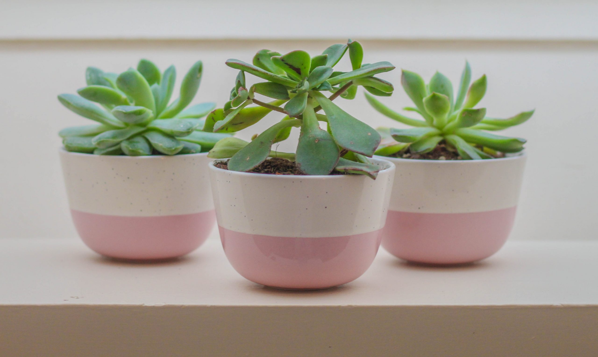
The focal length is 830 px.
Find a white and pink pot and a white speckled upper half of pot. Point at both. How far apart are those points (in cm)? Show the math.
White and pink pot: pixel (301, 225), depth ≈ 48.3 cm
White speckled upper half of pot: pixel (301, 203), depth ≈ 48.0 cm
Gap in the image plane ≈ 1.3 cm
Depth gap = 48.3 - 48.0 = 0.3 cm
Distance = sqrt(gap in the image plane^2 + depth gap^2) = sqrt(1.3^2 + 0.3^2) = 1.3 cm
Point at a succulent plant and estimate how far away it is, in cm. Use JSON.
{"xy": [302, 111], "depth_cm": 47.8}
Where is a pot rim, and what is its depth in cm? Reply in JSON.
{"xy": [303, 176], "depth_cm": 47.5}
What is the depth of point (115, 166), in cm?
56.5
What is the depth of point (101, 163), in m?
0.567
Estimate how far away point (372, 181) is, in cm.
49.2
